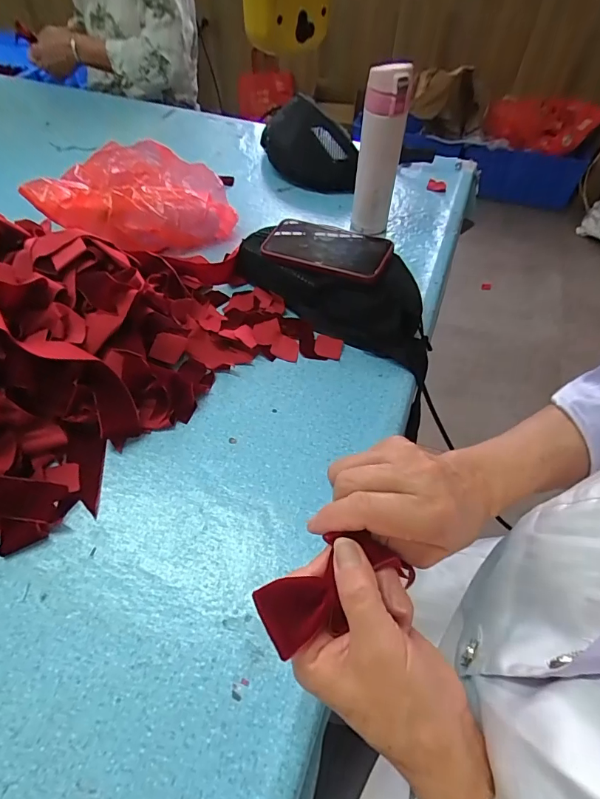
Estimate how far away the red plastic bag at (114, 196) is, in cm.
66.4
